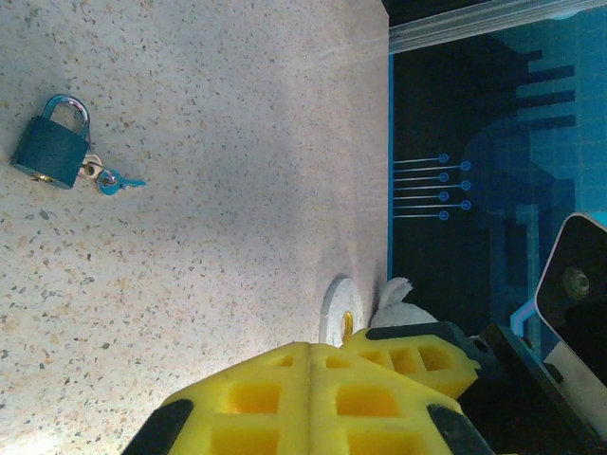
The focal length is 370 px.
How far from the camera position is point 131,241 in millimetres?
208

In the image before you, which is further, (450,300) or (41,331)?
(450,300)

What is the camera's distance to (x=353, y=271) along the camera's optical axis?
20.44 inches

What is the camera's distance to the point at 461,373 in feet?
0.399

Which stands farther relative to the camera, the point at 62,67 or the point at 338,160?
the point at 338,160

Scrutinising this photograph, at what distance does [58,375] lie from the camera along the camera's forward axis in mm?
172

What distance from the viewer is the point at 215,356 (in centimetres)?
26.8

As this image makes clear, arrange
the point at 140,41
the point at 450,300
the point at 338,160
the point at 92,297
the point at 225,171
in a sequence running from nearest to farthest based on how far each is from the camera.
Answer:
the point at 92,297 < the point at 140,41 < the point at 225,171 < the point at 338,160 < the point at 450,300

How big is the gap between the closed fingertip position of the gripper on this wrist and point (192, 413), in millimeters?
38

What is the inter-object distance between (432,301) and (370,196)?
0.846 ft

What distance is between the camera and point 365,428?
2.27 inches

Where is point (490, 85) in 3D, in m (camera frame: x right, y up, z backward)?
(0.347, 0.262, -0.678)

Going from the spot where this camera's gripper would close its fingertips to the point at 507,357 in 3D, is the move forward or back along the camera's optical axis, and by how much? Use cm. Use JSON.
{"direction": "forward", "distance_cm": 4.5}

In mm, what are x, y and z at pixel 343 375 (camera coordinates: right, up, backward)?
(8, -29, -73)

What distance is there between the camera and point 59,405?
172mm

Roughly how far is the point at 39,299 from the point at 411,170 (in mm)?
677

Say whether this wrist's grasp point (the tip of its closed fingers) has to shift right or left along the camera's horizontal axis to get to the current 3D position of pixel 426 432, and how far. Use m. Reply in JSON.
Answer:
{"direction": "right", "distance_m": 0.017}

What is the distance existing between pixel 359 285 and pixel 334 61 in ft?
1.016

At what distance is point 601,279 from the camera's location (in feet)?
0.337

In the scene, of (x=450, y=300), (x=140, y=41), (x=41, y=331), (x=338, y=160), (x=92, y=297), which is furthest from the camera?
(x=450, y=300)

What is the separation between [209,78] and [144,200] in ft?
0.353

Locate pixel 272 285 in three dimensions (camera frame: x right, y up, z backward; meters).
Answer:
(-0.028, -0.053, -0.336)

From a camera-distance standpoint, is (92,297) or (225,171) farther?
(225,171)

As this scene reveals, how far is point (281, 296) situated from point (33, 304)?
21.3cm

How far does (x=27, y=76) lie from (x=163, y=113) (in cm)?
7.5

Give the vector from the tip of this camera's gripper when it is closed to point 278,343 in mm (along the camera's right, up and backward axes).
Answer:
(-25, -75, -251)

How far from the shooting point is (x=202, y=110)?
26.0 cm
